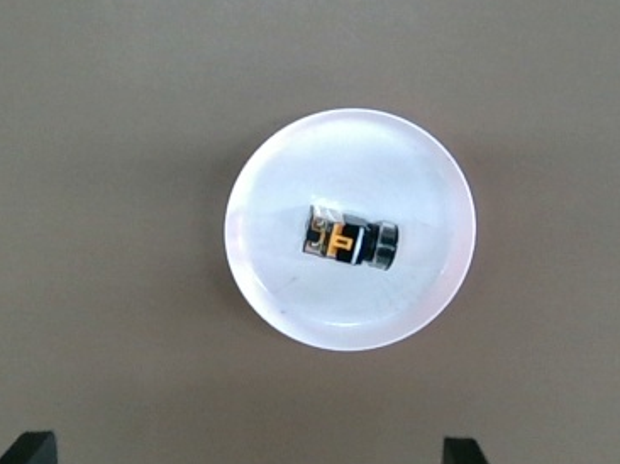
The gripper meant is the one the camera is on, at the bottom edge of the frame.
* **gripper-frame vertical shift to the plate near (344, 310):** down by 0.06 m
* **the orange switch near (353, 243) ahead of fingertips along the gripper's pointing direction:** 0.31 m
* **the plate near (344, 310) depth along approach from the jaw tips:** 0.35 m
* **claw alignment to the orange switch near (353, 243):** right by 0.05 m, up by 0.00 m
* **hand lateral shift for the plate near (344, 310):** right by 0.05 m
